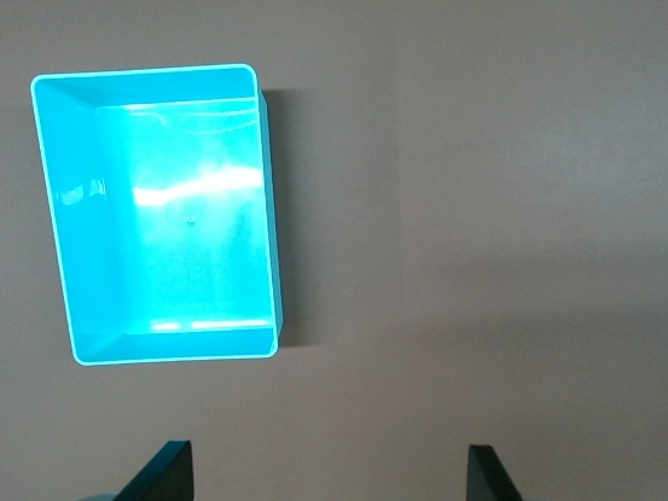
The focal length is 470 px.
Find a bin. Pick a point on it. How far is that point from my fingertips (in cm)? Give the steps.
Where the fingertips would meet: pixel (330, 471), depth ≈ 16.4 cm
Bin: pixel (91, 216), depth ≈ 59.2 cm
Ahead = object depth - fingertip depth = 59.2 - 16.4 = 42.8 cm
Right of the fingertips ≈ -33.2 cm
Down from the fingertips ≈ -16.2 cm
Total distance = √(ahead² + right² + down²) = √(42.8² + (-33.2)² + (-16.2)²) = 56.5 cm
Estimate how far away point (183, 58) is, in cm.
58.1
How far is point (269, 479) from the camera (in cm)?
67.5
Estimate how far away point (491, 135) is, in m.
0.60
